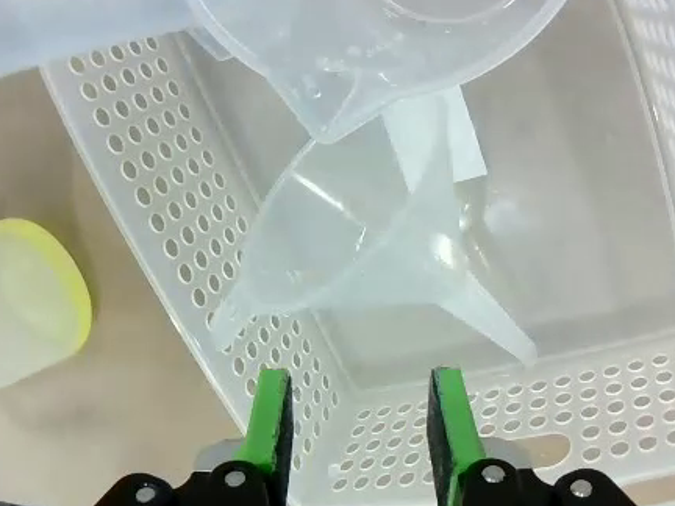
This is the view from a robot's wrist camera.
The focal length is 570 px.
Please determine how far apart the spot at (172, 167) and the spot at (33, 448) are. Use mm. Looks like 420 mm.
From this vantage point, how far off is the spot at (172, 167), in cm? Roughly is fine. Maybe 23 cm.
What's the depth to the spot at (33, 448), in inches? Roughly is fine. 19 in or so.
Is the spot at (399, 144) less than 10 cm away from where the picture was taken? no
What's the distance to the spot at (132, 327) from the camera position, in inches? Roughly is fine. It's roughly 14 in from the lens.
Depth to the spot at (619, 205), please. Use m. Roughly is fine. Roughly 0.22 m from the viewpoint.
